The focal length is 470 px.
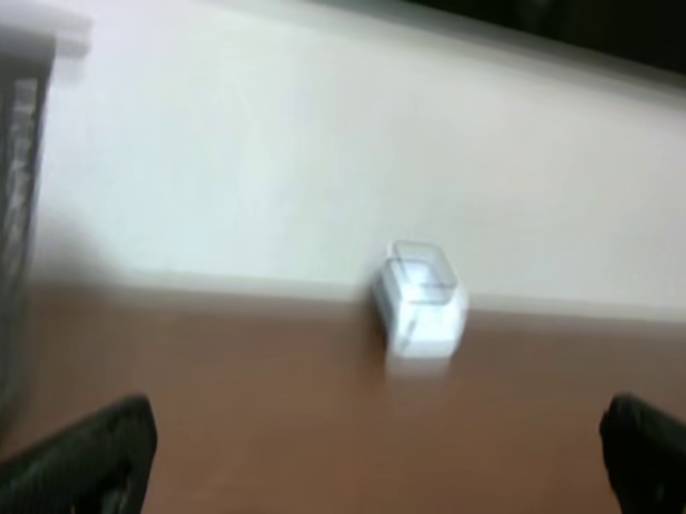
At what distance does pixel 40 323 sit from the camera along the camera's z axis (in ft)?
1.739

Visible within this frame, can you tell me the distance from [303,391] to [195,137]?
1.052 ft

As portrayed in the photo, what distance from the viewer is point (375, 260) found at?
660mm

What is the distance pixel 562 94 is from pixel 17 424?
28.37 inches

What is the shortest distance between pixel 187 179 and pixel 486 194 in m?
0.405

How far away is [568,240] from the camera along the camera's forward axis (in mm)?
717

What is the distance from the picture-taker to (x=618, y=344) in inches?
29.32

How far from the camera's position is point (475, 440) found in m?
0.454

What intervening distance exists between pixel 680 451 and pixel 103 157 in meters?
0.599

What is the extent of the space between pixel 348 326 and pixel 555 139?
404mm

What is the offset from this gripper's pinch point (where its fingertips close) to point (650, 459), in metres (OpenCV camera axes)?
(0.044, -0.001, -0.024)

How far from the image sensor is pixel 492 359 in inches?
24.57

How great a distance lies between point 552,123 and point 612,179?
0.150 metres

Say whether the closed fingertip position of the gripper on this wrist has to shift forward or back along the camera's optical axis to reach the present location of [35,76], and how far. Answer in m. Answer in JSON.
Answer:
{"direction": "forward", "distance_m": 0.221}

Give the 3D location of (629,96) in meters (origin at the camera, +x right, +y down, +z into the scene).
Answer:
(0.425, -0.239, 0.657)

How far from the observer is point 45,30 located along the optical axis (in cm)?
50.2

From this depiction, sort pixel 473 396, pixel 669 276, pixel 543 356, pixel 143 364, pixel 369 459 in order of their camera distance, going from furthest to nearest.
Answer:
1. pixel 669 276
2. pixel 543 356
3. pixel 473 396
4. pixel 143 364
5. pixel 369 459

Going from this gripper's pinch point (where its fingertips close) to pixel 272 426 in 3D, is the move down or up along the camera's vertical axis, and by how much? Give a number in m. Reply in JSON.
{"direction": "down", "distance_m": 0.122}

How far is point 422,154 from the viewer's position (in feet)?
2.043

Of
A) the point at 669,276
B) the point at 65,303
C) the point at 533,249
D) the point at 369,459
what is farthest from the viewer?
the point at 669,276

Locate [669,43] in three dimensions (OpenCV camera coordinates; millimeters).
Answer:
(487, -319, 654)

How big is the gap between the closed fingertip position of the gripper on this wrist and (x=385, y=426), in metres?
0.386

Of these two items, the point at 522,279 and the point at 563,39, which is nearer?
the point at 563,39

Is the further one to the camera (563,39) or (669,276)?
(669,276)

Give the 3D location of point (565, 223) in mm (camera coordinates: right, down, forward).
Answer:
(350, -53, 707)

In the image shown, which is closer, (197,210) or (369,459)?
(369,459)

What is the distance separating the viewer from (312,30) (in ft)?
1.803
